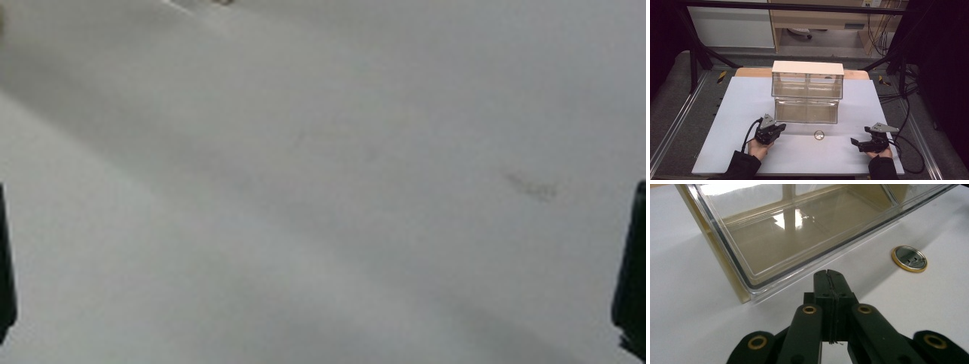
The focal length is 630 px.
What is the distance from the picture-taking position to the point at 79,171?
0.15 metres

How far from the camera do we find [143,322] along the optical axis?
0.13 metres

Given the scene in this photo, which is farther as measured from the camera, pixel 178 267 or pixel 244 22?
pixel 244 22

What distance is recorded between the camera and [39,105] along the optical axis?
0.17 metres

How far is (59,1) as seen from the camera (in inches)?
7.67

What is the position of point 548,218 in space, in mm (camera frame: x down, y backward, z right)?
(8, -140, 48)

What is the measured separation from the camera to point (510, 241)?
0.452ft

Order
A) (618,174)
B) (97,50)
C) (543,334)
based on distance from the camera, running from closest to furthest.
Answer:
(543,334) < (618,174) < (97,50)

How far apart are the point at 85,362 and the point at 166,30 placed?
0.10m

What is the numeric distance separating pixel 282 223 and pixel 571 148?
6.9cm

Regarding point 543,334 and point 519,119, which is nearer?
point 543,334

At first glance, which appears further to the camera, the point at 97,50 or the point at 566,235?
the point at 97,50

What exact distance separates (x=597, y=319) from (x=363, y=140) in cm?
6.3

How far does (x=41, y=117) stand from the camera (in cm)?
16.6

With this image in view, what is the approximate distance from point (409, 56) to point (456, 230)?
0.05m

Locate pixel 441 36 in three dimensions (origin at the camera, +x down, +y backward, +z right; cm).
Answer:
(-4.0, -17.5, 3.2)

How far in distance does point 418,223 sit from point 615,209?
4.1cm

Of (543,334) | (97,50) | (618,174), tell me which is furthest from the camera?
(97,50)

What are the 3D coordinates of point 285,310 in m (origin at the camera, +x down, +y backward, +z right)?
(0.026, -0.131, -0.008)

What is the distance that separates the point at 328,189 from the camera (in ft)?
0.48

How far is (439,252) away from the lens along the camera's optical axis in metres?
0.14

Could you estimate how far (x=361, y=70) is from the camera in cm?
16.9
